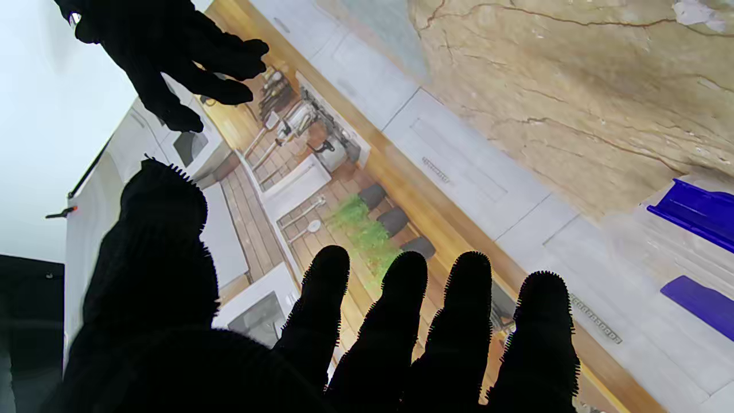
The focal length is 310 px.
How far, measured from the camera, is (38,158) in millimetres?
1214

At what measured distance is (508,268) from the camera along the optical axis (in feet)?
1.654

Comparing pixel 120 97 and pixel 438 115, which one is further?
pixel 120 97

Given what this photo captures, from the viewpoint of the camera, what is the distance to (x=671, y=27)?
0.171 metres

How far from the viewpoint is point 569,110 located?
0.995 ft

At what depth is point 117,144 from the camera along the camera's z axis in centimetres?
120.9

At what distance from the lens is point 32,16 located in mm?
1001

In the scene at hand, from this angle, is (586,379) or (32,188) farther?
(32,188)

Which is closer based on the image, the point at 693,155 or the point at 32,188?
the point at 693,155

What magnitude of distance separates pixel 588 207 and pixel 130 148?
139.5 centimetres

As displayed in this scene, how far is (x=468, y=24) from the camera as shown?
13.45 inches

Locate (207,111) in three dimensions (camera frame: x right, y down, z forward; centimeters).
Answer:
(-48.2, -33.6, 99.5)

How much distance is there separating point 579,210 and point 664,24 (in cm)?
33.1

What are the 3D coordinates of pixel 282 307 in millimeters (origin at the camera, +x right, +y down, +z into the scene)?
(-149, 177, 613)

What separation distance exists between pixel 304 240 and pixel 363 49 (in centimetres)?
50.8

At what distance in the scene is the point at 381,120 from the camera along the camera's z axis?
28.43 inches

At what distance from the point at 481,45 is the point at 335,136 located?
46.4 cm
